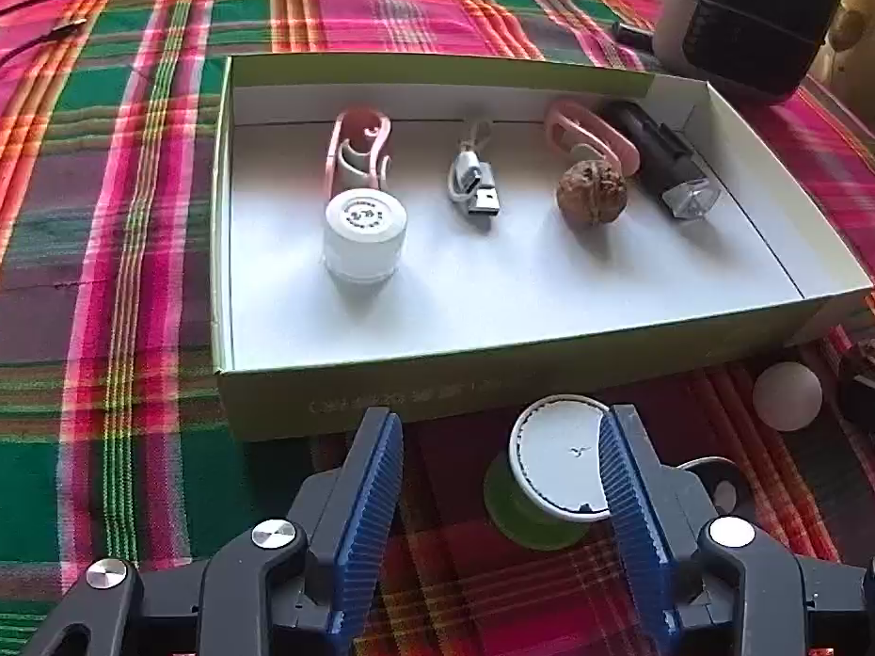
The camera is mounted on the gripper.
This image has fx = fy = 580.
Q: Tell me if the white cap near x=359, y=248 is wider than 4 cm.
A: no
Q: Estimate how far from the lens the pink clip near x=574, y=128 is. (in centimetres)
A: 25.0 cm
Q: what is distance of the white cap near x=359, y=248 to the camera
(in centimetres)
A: 17.5 cm
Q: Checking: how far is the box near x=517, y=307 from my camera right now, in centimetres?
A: 19.7 cm
